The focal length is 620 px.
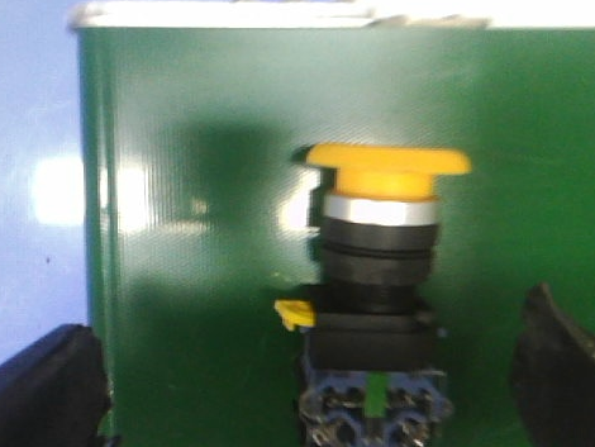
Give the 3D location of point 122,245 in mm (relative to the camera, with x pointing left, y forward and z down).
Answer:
(46, 165, 6)

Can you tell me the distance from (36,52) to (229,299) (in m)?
0.123

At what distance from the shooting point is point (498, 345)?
0.569 ft

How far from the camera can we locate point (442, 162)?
5.77 inches

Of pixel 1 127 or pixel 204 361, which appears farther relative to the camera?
pixel 1 127

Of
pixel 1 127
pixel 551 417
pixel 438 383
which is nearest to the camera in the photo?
pixel 551 417

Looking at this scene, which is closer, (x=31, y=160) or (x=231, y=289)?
(x=231, y=289)

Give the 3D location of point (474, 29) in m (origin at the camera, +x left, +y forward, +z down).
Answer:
(-0.047, 0.165, -0.052)

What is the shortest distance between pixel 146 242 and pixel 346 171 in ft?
0.185

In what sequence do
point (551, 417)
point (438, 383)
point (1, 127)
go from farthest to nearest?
point (1, 127) → point (438, 383) → point (551, 417)

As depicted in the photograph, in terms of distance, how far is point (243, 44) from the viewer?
0.161 m

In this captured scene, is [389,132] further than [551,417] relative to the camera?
Yes

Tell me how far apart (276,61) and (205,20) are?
0.020 m

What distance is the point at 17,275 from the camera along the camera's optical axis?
0.229m

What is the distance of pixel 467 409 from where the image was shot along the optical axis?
175 millimetres

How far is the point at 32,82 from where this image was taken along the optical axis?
0.224m

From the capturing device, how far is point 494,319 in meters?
0.173

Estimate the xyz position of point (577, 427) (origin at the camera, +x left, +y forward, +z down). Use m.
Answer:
(-0.039, 0.088, 0.029)

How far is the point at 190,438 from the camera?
6.72 inches

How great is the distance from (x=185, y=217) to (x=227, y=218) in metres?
0.011

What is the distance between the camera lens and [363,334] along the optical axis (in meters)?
0.147

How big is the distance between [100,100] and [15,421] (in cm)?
9.9

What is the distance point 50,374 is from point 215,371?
0.279ft
